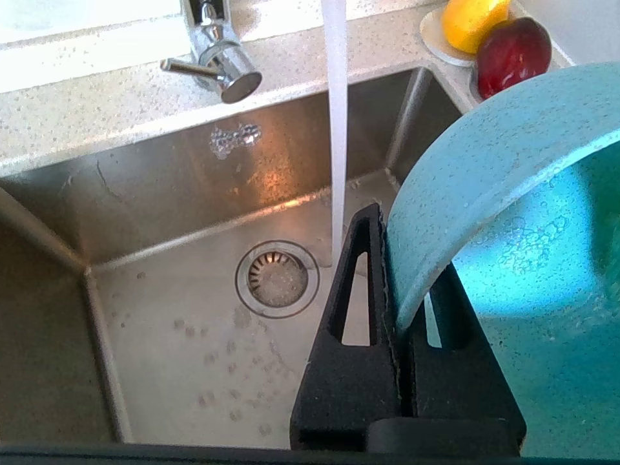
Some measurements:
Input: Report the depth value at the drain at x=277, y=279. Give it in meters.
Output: 0.596 meters
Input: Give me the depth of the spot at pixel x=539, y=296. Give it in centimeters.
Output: 16.9 centimeters
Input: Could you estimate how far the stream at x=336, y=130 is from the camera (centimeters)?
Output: 28.0 centimeters
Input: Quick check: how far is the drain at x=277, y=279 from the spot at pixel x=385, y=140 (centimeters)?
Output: 26.0 centimeters
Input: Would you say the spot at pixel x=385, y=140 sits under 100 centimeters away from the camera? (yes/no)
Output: yes
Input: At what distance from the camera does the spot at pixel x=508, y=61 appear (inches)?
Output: 17.2 inches
